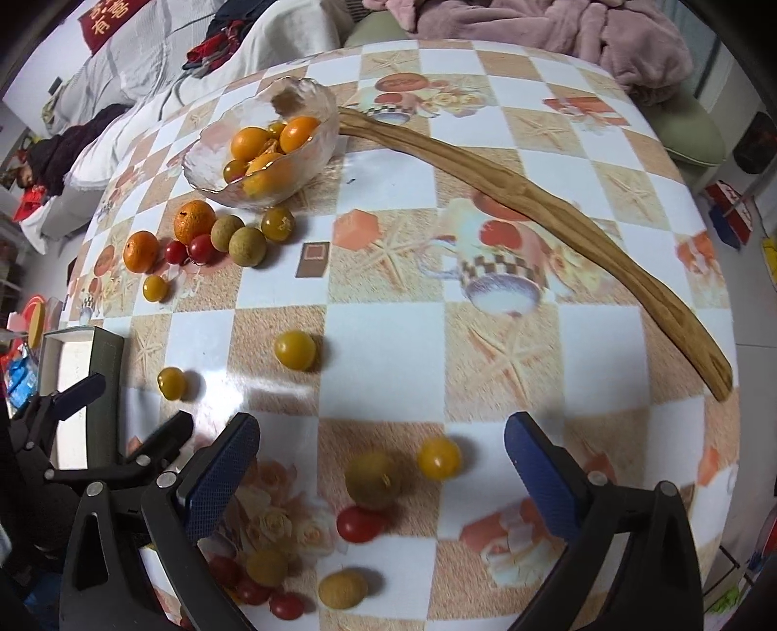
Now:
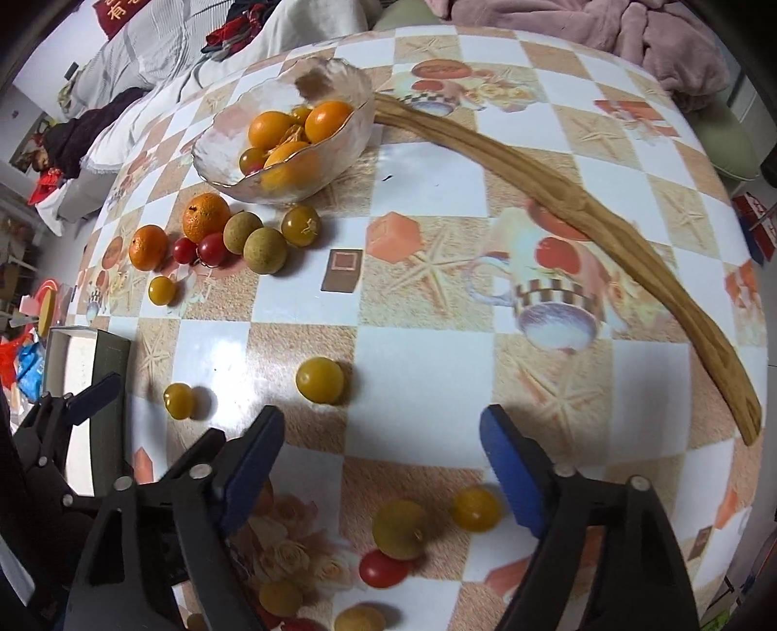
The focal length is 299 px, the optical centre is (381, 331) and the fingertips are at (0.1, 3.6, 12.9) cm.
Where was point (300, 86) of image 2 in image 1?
[276, 103]
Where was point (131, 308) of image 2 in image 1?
[124, 309]
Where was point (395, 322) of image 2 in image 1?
[358, 299]
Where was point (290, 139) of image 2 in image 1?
[267, 151]
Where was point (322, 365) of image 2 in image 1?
[297, 338]
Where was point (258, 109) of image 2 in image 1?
[239, 126]
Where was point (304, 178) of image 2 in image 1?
[279, 183]
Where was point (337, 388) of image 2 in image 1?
[310, 356]
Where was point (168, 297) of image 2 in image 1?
[160, 294]
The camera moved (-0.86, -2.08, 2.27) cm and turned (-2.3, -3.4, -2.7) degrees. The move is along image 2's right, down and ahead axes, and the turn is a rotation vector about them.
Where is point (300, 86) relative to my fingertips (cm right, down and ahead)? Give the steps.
Same point in image 1: (276, 103)
Lens distortion: too large to triangulate
Depth ≈ 17.4 cm
Right of the camera ≈ -6.5 cm
Down from the camera ≈ -19.8 cm
Offset = (right, down, depth) - fingertips = (-6.5, -19.8, 17.4) - (0.1, 3.6, 12.9) = (-6.6, -23.4, 4.5) cm
Is that point where the fingertips would close? no
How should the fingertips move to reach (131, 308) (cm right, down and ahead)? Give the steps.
Same point in image 1: (124, 309)
Lens distortion: too large to triangulate
Depth ≈ 19.5 cm
Right of the camera ≈ -22.1 cm
Down from the camera ≈ -2.0 cm
Offset = (right, down, depth) - fingertips = (-22.1, -2.0, 19.5) - (0.1, 3.6, 12.9) = (-22.2, -5.6, 6.6) cm
Is that point where the fingertips would close? no
